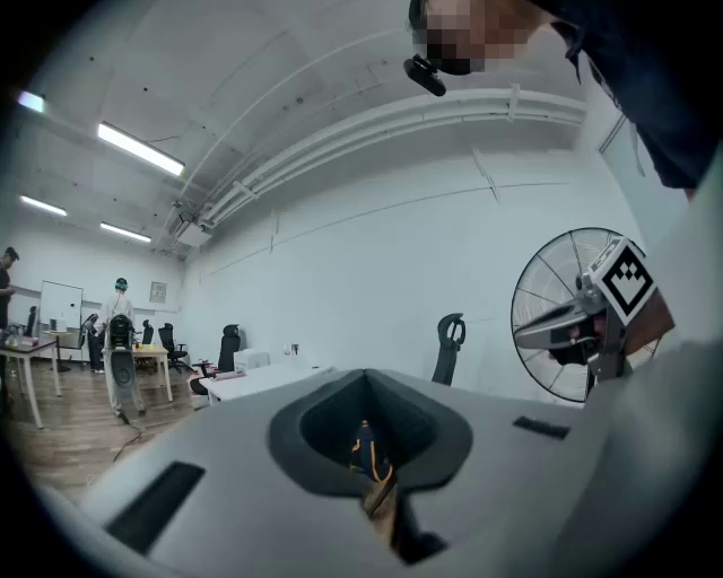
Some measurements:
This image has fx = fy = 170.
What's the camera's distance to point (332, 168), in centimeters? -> ~184.8 cm
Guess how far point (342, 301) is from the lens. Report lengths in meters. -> ~1.511 m
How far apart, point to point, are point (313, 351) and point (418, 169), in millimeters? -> ~2042 mm
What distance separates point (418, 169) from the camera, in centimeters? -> ~142.8 cm
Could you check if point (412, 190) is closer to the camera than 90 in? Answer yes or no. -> yes
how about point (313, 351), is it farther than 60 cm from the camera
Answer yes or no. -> yes
